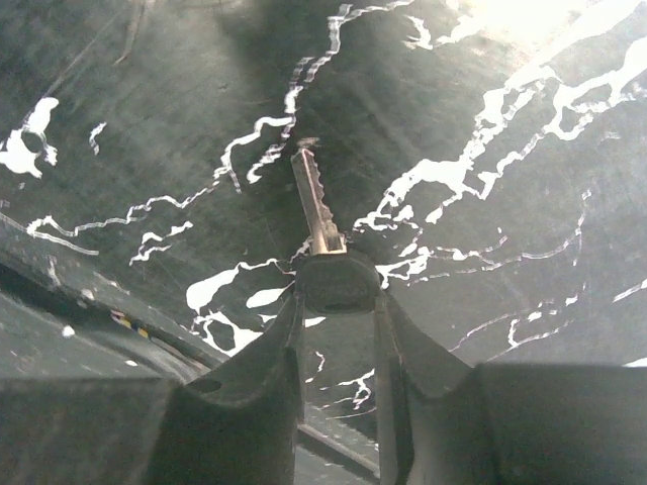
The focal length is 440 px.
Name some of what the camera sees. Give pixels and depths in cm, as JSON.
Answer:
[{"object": "key", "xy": [324, 238], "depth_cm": 12.8}]

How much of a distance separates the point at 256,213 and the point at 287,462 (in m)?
0.07

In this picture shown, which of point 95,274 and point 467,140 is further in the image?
point 95,274

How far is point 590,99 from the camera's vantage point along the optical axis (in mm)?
101

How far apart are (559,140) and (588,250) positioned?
0.04m

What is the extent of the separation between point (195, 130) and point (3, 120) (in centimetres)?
4.7

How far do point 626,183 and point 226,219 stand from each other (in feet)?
0.37

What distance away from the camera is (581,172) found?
0.12 m

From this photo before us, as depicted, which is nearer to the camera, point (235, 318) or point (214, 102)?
point (214, 102)

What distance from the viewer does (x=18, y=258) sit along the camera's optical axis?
0.483 feet

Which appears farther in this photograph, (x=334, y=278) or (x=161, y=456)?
(x=334, y=278)

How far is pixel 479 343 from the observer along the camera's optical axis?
16.4 cm

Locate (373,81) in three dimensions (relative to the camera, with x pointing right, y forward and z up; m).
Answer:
(0.012, 0.101, 0.037)

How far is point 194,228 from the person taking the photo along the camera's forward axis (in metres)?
0.13

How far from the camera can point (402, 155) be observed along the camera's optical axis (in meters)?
0.11

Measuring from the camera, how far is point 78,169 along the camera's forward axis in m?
0.12

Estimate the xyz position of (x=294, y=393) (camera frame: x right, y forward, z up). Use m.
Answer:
(-0.006, 0.098, -0.034)

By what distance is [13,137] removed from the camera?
0.12 metres
